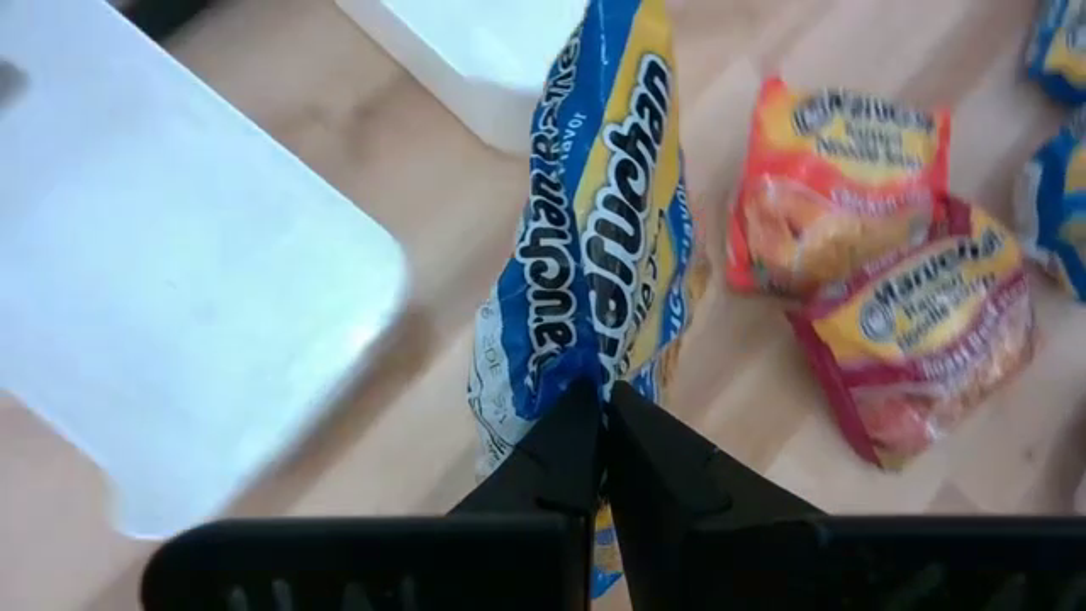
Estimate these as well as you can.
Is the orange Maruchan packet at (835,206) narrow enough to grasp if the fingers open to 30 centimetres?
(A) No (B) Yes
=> (B) Yes
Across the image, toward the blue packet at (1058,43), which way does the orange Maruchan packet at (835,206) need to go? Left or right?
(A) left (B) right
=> (B) right
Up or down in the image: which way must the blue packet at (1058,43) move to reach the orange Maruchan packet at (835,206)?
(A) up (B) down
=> (B) down
